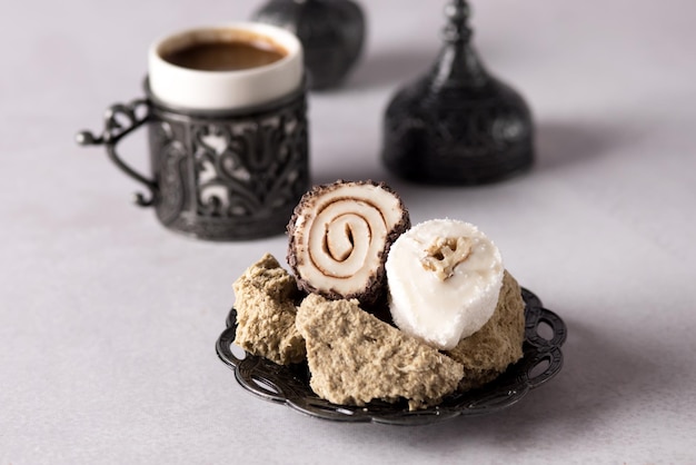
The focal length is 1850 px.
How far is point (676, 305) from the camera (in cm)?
69.7
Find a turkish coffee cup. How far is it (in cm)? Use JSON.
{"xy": [220, 131], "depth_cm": 74.1}
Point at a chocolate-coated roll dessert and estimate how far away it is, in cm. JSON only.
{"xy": [345, 239], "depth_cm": 62.4}
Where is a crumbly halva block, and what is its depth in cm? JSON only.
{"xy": [369, 358], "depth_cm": 59.7}
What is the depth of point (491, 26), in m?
1.001
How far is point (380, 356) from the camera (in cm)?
59.6
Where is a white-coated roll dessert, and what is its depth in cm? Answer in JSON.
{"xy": [443, 282], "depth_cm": 60.2}
